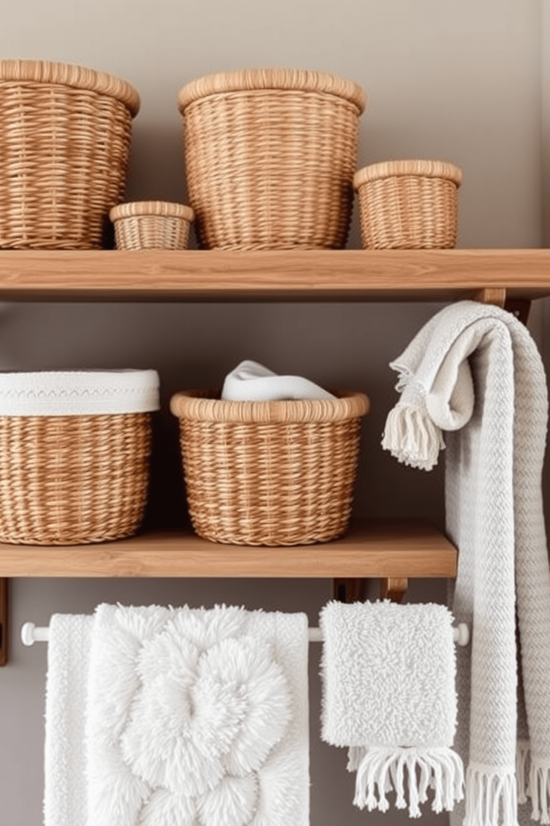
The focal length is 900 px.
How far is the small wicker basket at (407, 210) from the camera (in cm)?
103.4
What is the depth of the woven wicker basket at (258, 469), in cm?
106.2
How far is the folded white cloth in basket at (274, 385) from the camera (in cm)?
107.9
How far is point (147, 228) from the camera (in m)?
1.053
